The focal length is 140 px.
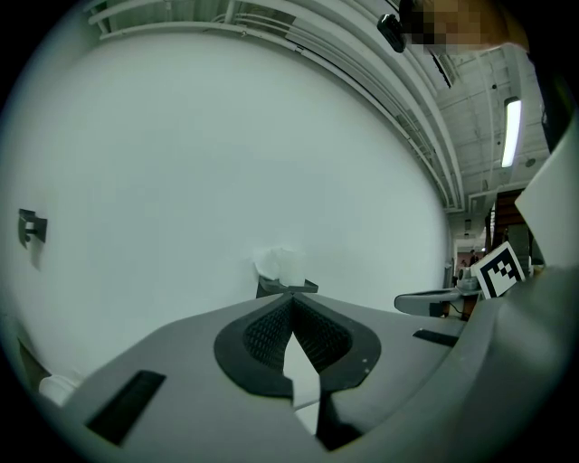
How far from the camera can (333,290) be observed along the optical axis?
20.74 inches

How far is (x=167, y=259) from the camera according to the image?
0.987ft

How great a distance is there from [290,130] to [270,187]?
29.3 centimetres

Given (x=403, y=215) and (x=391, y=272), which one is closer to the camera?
(x=391, y=272)

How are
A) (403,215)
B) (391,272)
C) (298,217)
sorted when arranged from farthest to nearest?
(403,215) > (391,272) > (298,217)

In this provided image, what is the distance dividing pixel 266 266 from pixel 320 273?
0.218m

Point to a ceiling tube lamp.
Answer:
[512,132]

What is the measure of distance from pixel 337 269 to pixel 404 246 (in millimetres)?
747

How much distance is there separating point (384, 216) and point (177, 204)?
3.238 ft

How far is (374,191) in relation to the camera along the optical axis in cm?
72.0

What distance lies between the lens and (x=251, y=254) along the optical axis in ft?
1.329

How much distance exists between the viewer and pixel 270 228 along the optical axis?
438 mm

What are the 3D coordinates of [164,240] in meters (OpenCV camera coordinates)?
(-0.353, 0.030, 0.301)

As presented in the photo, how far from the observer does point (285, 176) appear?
475 mm

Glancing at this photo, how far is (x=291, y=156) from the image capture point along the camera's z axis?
19.49 inches

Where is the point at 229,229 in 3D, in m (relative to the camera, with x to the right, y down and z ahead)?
(-0.181, -0.003, 0.383)

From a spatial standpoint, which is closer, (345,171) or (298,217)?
(298,217)

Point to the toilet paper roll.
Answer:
(281, 264)

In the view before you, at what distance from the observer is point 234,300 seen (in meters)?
0.369
